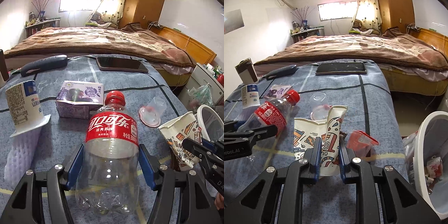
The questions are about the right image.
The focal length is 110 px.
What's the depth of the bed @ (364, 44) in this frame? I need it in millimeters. The bed @ (364, 44) sits about 820 millimeters away.
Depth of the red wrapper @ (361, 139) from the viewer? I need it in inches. The red wrapper @ (361, 139) sits about 4.8 inches away.
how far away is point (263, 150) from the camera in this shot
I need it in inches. The depth is 5.9 inches.
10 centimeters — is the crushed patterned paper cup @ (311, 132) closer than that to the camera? No.
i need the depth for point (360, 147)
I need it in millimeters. Roughly 122 millimeters from the viewpoint.
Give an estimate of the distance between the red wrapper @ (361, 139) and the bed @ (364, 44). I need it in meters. Just about 0.986 meters.
